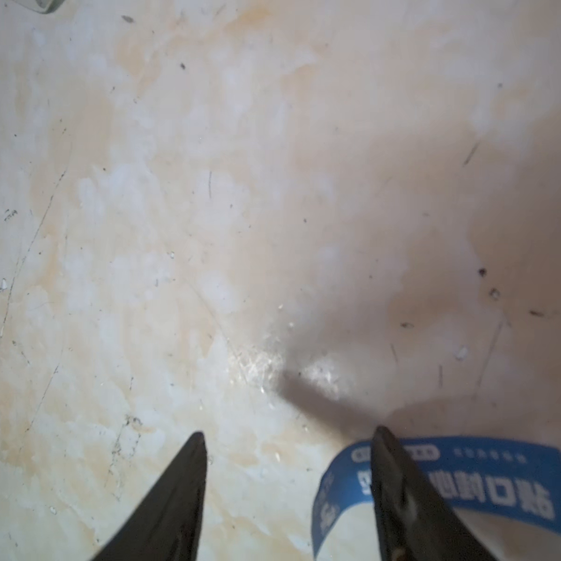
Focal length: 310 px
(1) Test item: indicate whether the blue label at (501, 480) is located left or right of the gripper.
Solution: right
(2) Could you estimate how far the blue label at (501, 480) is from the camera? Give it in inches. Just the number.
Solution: 3.3
